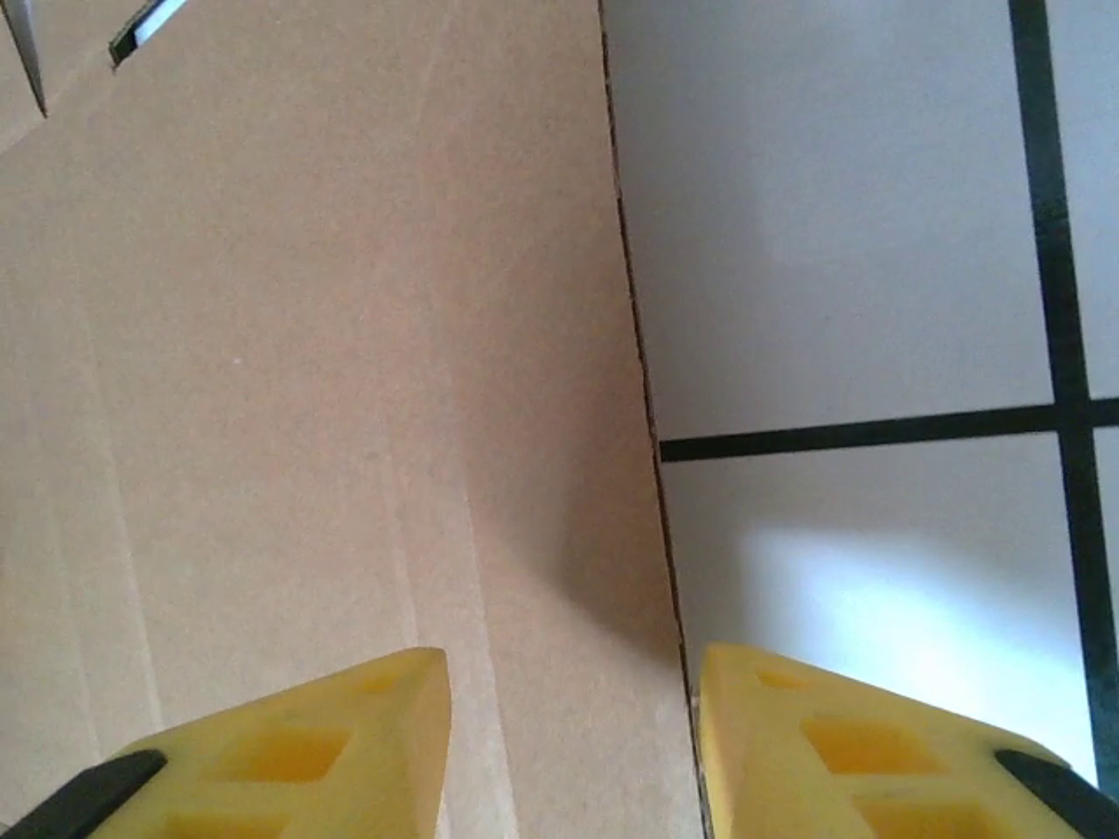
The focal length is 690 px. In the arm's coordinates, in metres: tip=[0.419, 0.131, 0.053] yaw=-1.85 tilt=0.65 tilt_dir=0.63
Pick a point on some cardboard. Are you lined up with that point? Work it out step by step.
Cardboard: pixel (324, 427)
Going straight down, the gripper lands at: (672, 605)
Gap right in the picture: about -0.093 m
Gap up in the picture: about 0.030 m
Picture right, in the arm's axes = (cos(yaw), sin(yaw)) = (cos(-1.85), sin(-1.85)) = (-0.276, -0.961)
Picture up, in the arm's axes = (-sin(yaw), cos(yaw)) = (0.961, -0.276)
Move = gap right * picture right + gap up * picture up = -0.093 * (-0.276, -0.961) + 0.030 * (0.961, -0.276) = (0.054, 0.081) m
New position = tip + move = (0.419, 0.131) + (0.054, 0.081) = (0.473, 0.212) m
Distance to move = sqrt(0.054^2 + 0.081^2) = 0.097 m
Lined up (within 0.02 m)? 0.097 >= 0.02, so no
